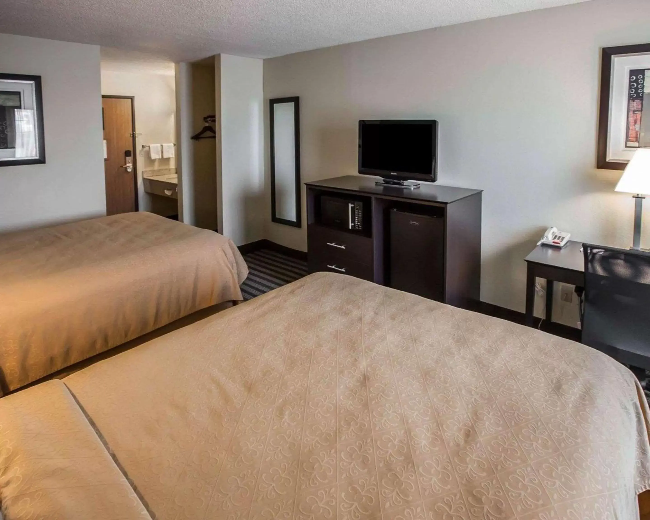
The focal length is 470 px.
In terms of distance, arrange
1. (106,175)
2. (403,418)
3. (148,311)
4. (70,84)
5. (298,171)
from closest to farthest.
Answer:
(403,418)
(148,311)
(70,84)
(298,171)
(106,175)

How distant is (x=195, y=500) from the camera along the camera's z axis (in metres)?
1.07

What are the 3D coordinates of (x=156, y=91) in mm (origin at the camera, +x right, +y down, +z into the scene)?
(-2385, -2382, 6617)

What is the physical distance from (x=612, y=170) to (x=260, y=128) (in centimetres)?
358

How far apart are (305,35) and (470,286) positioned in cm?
243

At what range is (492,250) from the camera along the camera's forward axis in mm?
3566

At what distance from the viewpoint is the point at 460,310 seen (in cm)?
202

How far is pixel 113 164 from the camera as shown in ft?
20.9

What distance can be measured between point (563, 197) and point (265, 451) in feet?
9.07

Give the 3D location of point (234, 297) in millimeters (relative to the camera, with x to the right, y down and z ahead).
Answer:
(-658, 271, 3381)

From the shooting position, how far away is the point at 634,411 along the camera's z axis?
1431mm

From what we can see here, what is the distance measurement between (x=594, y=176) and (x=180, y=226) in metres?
2.93

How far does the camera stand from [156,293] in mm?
2861

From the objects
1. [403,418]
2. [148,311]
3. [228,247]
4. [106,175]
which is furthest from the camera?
[106,175]

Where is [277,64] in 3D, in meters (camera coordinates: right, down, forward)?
(-0.50, -2.07, 4.95)

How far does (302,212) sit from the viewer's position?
504 centimetres

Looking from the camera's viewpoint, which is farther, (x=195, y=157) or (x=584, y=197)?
(x=195, y=157)

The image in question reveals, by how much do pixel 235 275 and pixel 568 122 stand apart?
2498mm

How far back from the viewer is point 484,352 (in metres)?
1.67

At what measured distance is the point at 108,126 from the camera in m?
6.19

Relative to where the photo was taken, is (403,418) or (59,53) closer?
(403,418)

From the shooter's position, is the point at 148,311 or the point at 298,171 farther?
the point at 298,171

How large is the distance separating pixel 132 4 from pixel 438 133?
7.49 feet
